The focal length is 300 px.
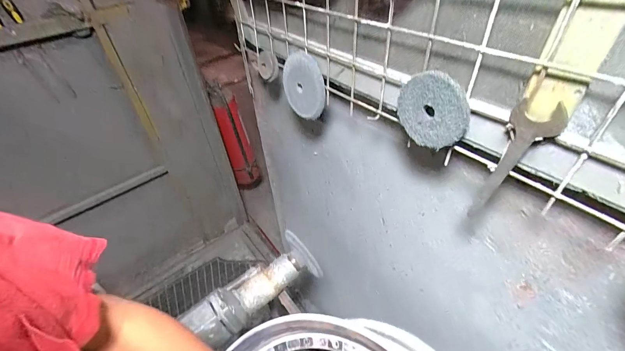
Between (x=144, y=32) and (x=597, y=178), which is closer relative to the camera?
(x=597, y=178)

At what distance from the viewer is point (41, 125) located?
94.9 cm

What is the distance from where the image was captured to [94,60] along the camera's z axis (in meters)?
0.959

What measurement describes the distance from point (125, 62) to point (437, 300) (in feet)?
3.868

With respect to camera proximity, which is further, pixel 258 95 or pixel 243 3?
pixel 258 95

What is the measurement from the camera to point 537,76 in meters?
0.265

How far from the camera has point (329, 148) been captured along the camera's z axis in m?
0.670

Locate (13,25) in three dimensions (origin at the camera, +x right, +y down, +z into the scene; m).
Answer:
(-0.810, -0.407, 0.812)

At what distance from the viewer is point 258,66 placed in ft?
2.044

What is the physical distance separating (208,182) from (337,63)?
1119mm

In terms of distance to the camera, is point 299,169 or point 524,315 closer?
point 524,315

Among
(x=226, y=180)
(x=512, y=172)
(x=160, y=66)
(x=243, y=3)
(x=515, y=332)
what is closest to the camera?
(x=512, y=172)

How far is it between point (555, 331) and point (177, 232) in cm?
150.1

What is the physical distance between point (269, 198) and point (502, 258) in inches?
65.18

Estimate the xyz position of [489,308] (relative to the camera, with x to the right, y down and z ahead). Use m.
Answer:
(0.292, 0.218, 0.494)

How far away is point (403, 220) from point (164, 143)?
110.5cm

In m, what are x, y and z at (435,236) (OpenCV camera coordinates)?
(0.214, 0.106, 0.523)

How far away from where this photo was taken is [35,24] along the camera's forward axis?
32.70 inches

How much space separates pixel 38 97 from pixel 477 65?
46.98 inches

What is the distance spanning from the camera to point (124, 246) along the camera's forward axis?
1.450m

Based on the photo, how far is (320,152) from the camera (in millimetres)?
704

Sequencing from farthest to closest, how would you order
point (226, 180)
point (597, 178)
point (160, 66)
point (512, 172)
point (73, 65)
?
point (226, 180) → point (160, 66) → point (73, 65) → point (512, 172) → point (597, 178)

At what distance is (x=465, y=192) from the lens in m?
0.434
